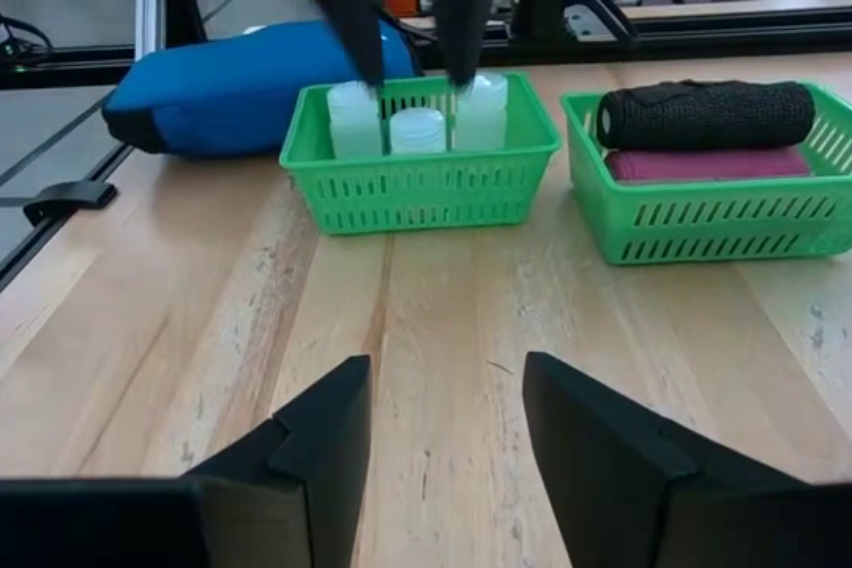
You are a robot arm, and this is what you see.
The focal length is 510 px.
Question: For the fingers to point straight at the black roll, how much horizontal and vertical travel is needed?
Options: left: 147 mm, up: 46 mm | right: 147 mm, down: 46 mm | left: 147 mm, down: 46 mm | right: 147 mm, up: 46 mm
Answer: right: 147 mm, up: 46 mm

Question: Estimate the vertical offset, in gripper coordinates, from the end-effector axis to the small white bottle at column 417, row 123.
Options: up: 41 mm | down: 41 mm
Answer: up: 41 mm

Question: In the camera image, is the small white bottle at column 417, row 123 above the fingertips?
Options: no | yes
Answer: yes

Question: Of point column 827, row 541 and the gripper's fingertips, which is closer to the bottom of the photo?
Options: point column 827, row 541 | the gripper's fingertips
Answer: point column 827, row 541

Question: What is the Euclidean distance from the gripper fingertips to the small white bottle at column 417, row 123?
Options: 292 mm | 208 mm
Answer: 208 mm

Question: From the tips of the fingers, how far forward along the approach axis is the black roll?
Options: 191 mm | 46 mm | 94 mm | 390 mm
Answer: 191 mm

